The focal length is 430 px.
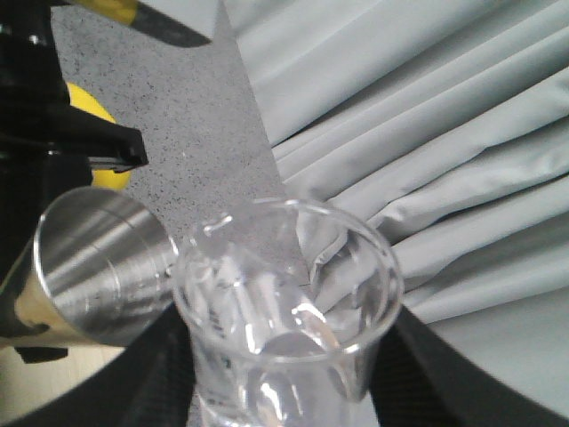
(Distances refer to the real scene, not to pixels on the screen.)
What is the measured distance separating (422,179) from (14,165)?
42.6 cm

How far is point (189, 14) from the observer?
0.137m

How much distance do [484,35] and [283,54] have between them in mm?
266

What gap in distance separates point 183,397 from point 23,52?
11.4 centimetres

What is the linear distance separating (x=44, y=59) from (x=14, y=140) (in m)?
0.028

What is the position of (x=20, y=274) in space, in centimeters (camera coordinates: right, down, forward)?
(-6.6, 1.7, 10.9)

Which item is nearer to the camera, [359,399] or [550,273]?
[359,399]

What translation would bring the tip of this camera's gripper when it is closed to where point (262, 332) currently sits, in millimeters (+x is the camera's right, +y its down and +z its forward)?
(-9, 11, 27)

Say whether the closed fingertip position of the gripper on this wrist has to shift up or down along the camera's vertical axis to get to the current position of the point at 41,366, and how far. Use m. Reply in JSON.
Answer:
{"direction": "down", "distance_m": 0.055}

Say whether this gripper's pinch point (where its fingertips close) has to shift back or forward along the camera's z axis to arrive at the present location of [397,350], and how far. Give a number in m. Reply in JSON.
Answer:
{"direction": "back", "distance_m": 0.028}

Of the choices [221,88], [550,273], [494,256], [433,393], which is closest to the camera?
[433,393]

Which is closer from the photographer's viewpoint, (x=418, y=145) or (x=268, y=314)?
(x=268, y=314)

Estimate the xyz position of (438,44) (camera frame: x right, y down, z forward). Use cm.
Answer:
(18.8, -19.8, 54.6)

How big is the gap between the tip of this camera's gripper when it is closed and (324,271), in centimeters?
2.7

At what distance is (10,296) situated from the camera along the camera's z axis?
0.115 meters

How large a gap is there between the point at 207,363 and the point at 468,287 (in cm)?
44.2

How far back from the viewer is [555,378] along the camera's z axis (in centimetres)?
45.4

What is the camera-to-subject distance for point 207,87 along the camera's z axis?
0.539 m

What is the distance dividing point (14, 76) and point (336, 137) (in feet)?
1.523

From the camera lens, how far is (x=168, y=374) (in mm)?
82

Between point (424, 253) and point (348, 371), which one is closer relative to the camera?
point (348, 371)

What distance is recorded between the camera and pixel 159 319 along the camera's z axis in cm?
9.6

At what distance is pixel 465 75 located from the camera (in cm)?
48.7

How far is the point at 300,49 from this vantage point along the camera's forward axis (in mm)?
618

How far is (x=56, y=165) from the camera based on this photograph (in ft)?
0.484

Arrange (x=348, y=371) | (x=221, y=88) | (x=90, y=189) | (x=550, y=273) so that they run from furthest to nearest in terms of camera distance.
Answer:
(x=221, y=88)
(x=550, y=273)
(x=90, y=189)
(x=348, y=371)

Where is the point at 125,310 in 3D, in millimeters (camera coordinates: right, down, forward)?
(-50, 32, 134)
